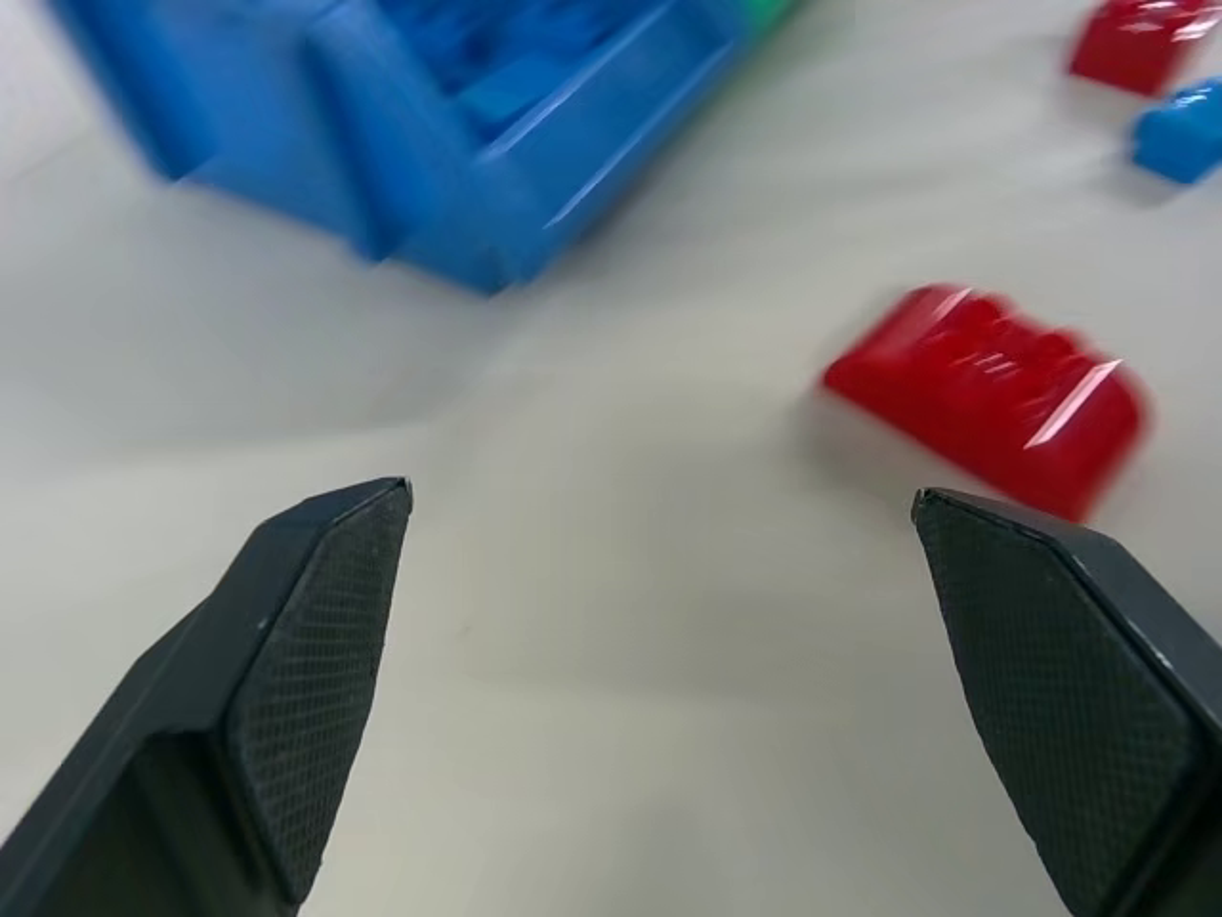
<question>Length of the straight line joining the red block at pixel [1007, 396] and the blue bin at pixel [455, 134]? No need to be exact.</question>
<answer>5 in.</answer>
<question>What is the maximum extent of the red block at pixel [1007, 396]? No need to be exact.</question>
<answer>2 in.</answer>
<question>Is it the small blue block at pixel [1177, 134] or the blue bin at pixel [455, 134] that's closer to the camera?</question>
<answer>The blue bin.</answer>
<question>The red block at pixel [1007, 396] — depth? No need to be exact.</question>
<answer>6 in.</answer>
